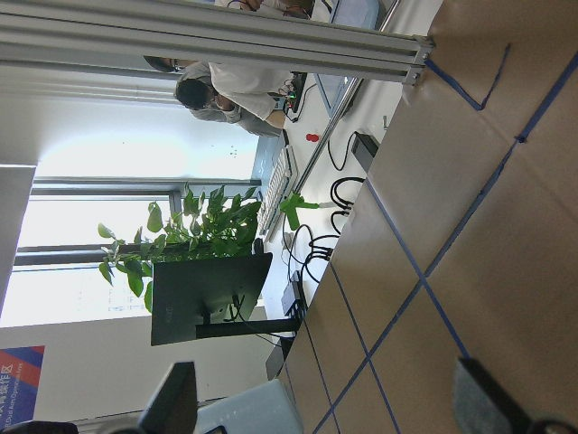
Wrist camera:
Query: Pixel (x=254, y=30): less than 90 centimetres from camera?
Result: yep
Query: So how far away from us is pixel (x=433, y=166) in this picture?
Result: About 61 centimetres from the camera.
Query: What's the z-distance of pixel (x=215, y=312) from the camera?
Result: I'd estimate 129 centimetres.
Query: Report the depth value at pixel (x=405, y=237).
Result: About 68 centimetres from the camera.
